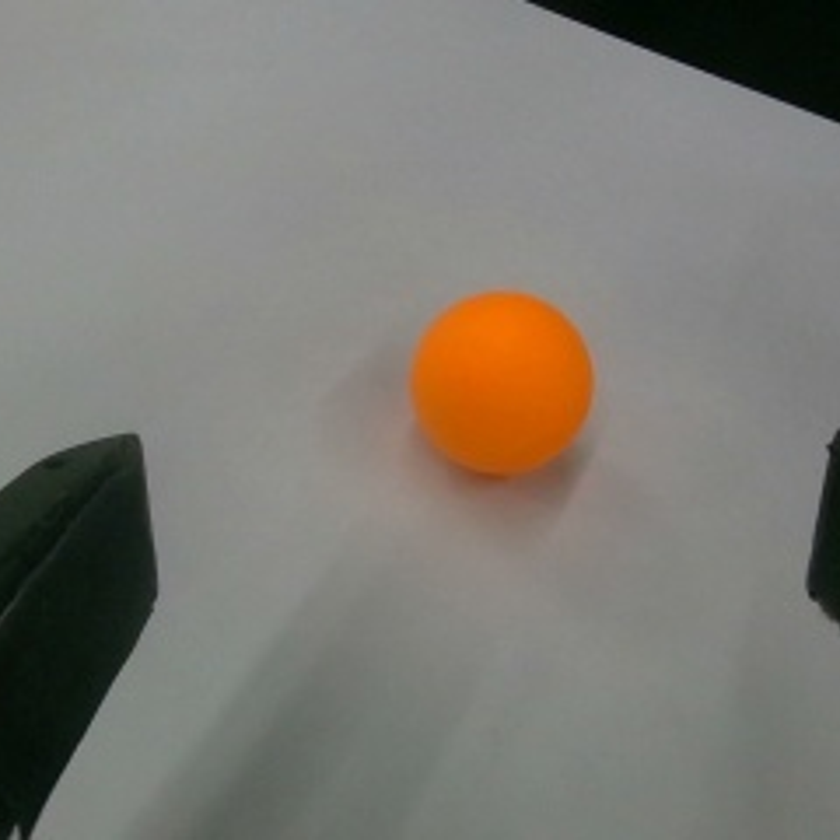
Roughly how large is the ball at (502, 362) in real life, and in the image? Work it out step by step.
Real size ≈ 3.9 cm
Edges: (502, 292), (502, 477)
Size in pixels = 477 - 292 = 185 px
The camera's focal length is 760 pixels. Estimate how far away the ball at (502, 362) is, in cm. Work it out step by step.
Depth = focal length · real size / size in pixels = 760 · 3.9 / 185 = 16.0 cm
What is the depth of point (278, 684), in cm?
13.8
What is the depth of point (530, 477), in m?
0.178
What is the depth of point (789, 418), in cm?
20.4
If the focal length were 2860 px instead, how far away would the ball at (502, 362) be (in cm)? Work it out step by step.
Depth = focal length · real size / size in pixels = 2860 · 3.9 / 185 = 60.3 cm
